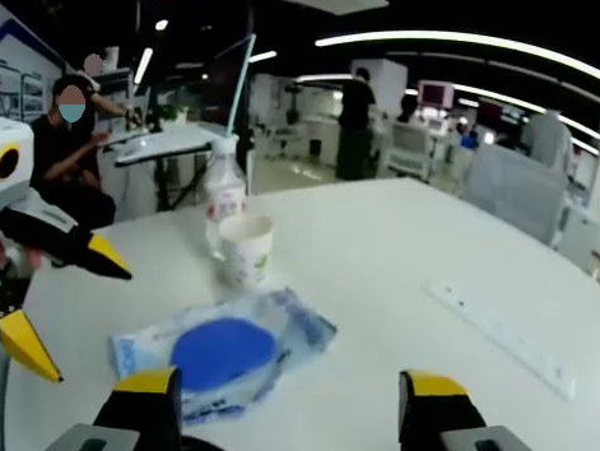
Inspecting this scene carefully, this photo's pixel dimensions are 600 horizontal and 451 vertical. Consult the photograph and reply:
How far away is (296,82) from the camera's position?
493.1 cm

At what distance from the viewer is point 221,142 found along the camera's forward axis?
1.101 feet

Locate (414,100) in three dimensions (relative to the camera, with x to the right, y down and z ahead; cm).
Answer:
(124.5, -138.9, 253.4)

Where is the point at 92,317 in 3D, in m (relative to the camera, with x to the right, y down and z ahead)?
(-0.259, 0.108, 0.249)

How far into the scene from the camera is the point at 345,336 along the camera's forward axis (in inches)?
10.88

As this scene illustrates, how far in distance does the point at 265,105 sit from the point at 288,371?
5.363 m

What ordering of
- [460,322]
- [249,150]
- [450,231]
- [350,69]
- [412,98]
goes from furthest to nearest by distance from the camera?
[350,69] → [412,98] → [249,150] → [450,231] → [460,322]

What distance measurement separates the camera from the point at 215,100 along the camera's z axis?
0.643 metres

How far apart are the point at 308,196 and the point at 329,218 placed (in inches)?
5.21

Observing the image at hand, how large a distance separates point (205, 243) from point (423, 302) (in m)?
0.353

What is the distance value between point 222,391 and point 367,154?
368.2 cm

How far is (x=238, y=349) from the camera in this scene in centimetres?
23.6

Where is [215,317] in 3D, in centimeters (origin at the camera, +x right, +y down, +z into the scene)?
(-9.2, 10.1, 27.5)

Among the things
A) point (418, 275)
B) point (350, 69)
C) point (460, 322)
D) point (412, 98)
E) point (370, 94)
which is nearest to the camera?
point (460, 322)

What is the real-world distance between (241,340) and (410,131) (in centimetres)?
278.0

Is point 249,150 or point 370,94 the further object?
point 370,94

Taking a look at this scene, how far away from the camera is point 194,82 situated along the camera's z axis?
4.443 metres

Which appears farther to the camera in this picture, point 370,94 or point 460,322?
point 370,94

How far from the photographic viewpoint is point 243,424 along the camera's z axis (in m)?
0.173

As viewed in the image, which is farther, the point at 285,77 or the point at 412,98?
the point at 285,77

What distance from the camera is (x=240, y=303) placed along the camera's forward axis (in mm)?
299

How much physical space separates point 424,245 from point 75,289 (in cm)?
61.4

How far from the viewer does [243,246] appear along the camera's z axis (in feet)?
0.971
